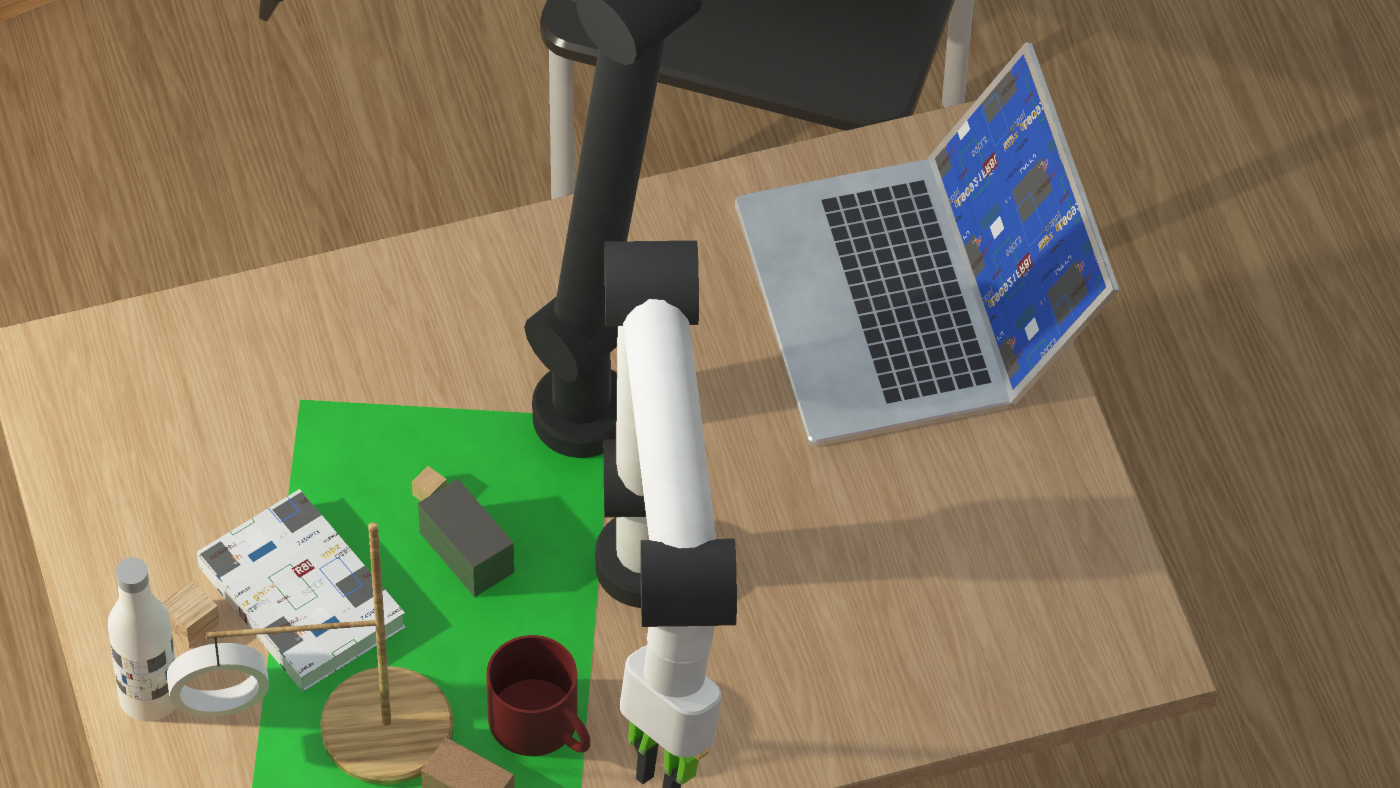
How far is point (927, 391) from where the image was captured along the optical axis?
5.49 m

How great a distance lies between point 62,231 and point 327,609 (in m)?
1.32

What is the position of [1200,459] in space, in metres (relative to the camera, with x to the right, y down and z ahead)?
(0.590, 0.077, 6.342)

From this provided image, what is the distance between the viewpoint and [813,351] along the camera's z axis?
5.52 m

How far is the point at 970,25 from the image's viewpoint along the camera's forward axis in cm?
649.3

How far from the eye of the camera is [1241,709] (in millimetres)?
6153

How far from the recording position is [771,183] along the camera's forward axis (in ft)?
18.54

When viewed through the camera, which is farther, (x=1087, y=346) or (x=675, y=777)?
(x=1087, y=346)

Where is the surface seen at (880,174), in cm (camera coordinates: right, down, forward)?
(18.9, -23.0, 564.5)

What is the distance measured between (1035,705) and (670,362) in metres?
0.74

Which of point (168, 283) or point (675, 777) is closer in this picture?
point (675, 777)

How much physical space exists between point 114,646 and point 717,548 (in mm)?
759

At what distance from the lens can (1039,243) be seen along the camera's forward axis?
5473mm

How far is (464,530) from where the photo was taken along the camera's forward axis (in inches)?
210.20

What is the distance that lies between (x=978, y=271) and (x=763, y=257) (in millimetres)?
224

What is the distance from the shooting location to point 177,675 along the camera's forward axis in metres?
5.14

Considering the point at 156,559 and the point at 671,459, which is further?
the point at 156,559
